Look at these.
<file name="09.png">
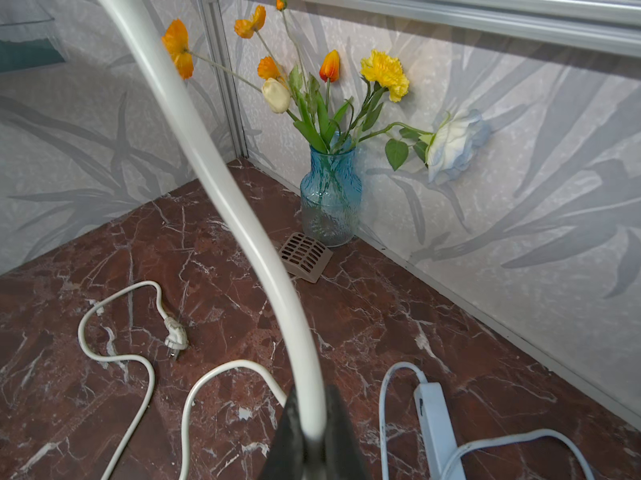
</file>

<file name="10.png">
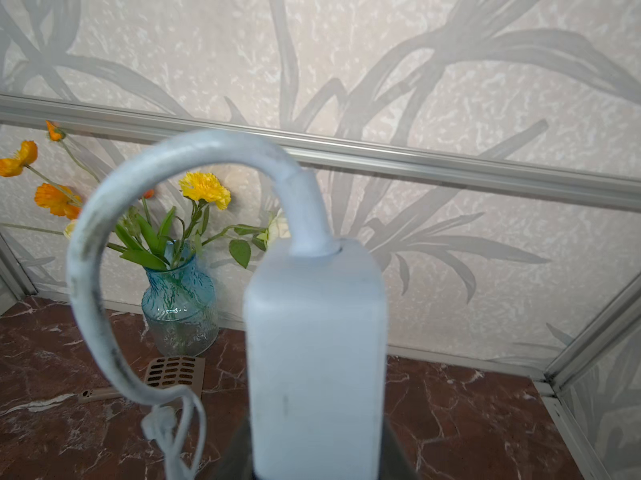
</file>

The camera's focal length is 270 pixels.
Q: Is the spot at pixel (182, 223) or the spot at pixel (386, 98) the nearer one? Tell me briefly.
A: That would be the spot at pixel (386, 98).
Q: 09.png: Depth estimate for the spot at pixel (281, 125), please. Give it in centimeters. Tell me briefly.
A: 66 centimeters from the camera.
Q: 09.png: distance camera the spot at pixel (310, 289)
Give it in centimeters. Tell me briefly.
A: It's about 51 centimeters away.
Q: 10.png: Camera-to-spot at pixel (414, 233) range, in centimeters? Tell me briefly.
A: Depth: 47 centimeters.
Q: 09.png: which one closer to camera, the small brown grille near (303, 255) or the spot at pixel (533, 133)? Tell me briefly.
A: The nearer one is the spot at pixel (533, 133).
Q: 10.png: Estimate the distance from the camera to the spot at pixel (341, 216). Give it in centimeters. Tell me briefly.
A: It's 46 centimeters away.
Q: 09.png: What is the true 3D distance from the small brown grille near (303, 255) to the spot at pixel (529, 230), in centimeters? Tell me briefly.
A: I'd say 36 centimeters.
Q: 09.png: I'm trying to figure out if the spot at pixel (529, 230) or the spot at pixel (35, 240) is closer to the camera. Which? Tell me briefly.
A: That's the spot at pixel (529, 230).
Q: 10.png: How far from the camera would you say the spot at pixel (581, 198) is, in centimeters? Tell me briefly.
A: Looks like 38 centimeters.
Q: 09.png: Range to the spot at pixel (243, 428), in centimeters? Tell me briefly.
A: 37 centimeters from the camera.
